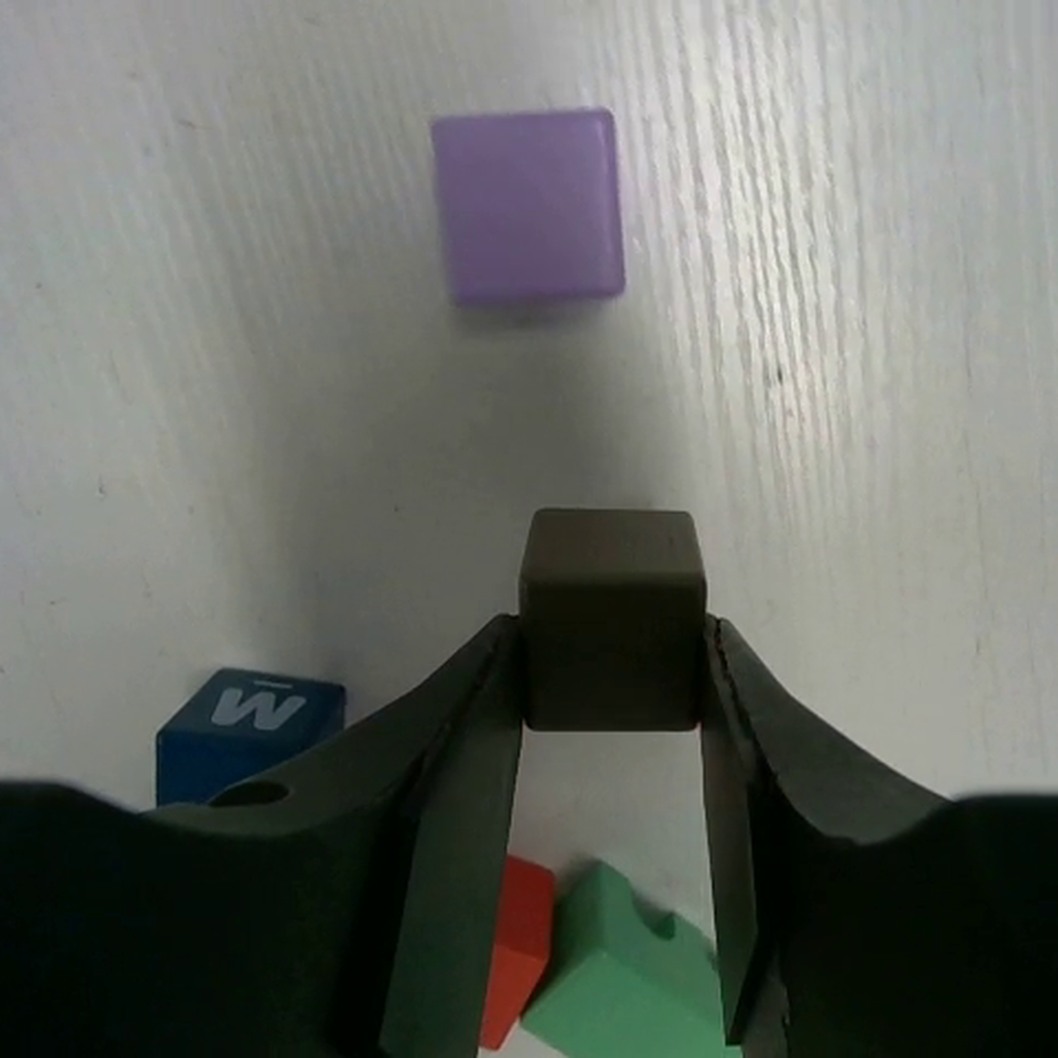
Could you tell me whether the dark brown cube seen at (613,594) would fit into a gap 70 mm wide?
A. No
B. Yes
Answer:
B. Yes
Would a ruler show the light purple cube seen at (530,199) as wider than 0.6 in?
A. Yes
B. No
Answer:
A. Yes
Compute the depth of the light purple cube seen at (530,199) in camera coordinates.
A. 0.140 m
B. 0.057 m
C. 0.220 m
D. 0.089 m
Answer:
A. 0.140 m
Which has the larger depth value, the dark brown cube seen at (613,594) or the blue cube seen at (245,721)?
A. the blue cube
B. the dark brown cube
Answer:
A. the blue cube
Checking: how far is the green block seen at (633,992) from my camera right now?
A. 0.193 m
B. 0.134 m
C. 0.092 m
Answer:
A. 0.193 m
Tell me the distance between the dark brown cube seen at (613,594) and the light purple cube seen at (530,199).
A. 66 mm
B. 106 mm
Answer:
A. 66 mm
